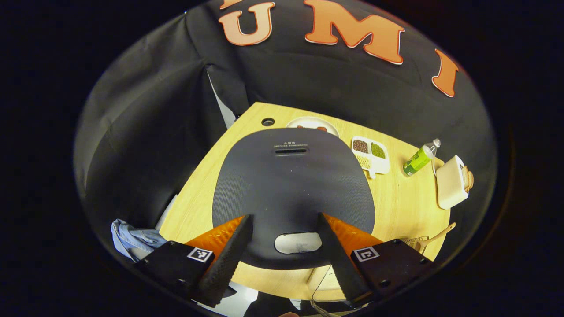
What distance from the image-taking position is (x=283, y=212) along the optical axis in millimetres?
153

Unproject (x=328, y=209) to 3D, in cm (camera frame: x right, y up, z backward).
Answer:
(5.5, -6.7, -15.3)

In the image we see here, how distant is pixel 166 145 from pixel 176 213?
55.4 cm

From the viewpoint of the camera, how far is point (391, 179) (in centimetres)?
37.3

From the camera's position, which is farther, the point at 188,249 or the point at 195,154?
the point at 195,154

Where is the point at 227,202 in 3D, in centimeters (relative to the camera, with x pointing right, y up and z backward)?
(-6.9, -5.9, -15.9)

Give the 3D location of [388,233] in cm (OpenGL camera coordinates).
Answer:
(30.8, -24.0, -26.7)

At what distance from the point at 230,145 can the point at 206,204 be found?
26.4 cm

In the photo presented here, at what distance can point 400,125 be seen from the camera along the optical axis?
451 mm

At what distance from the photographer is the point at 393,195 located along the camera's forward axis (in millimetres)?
339

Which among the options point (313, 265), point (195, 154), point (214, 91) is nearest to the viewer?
point (313, 265)

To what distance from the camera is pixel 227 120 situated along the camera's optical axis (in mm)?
1101

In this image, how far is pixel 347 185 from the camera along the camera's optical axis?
0.170 meters

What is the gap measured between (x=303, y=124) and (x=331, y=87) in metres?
0.226

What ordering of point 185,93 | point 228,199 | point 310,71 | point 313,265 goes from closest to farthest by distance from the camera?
point 313,265 → point 228,199 → point 310,71 → point 185,93

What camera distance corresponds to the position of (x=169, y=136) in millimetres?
632

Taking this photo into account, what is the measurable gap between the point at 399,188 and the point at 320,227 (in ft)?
1.384

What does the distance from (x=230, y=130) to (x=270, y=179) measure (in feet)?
1.544

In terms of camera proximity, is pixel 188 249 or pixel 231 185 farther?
pixel 231 185

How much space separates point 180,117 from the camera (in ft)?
2.156

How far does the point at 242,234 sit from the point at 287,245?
56 mm

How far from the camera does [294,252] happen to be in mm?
126

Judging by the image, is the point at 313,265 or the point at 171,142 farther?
the point at 171,142
